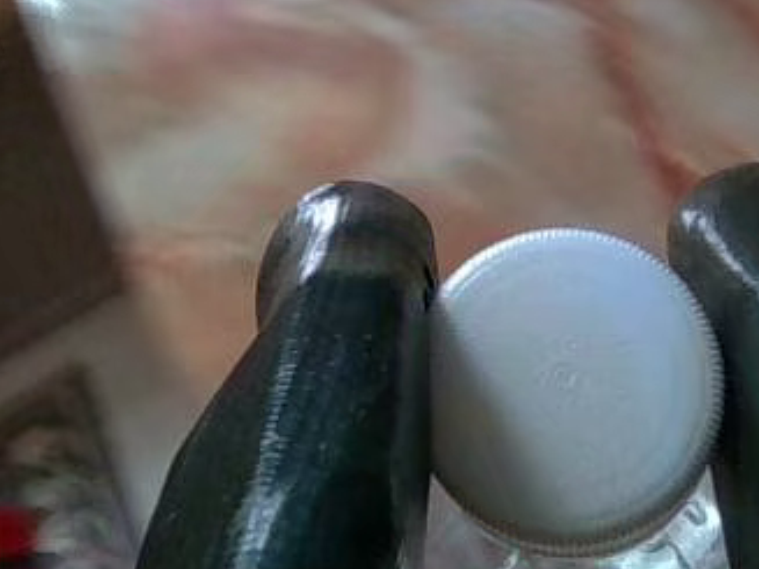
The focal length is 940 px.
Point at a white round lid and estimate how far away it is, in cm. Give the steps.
Pixel: (579, 389)
Opposite edges: (576, 231), (576, 551)
Apparent span = 551 − 231 = 320 px
True span ≈ 2.8 cm
Depth = focal length × true span ÷ apparent span = 940 × 2.8 ÷ 320 = 8.2 cm
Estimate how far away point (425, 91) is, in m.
0.26
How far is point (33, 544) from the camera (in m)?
0.96
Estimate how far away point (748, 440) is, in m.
0.08
